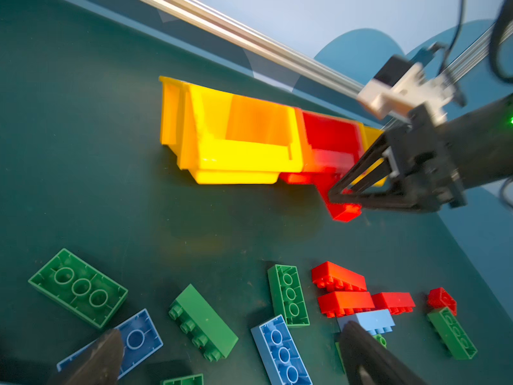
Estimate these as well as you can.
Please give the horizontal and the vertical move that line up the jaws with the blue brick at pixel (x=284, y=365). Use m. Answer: right by 0.058 and down by 0.133
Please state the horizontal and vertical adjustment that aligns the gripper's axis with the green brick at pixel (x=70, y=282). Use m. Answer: left by 0.123 and down by 0.037
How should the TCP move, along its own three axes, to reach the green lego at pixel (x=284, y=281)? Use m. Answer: right by 0.069, down by 0.094 and forward by 0.127
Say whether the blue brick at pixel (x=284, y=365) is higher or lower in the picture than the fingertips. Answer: lower
